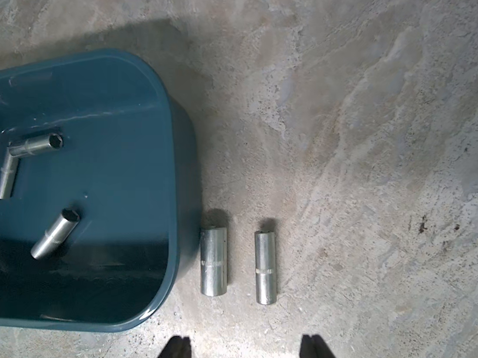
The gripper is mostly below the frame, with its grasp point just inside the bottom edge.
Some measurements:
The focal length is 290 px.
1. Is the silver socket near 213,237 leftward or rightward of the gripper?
left
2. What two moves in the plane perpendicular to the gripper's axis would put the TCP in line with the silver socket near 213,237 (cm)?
left 2.0 centimetres, down 3.7 centimetres
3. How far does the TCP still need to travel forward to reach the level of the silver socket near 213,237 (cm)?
10.9 centimetres
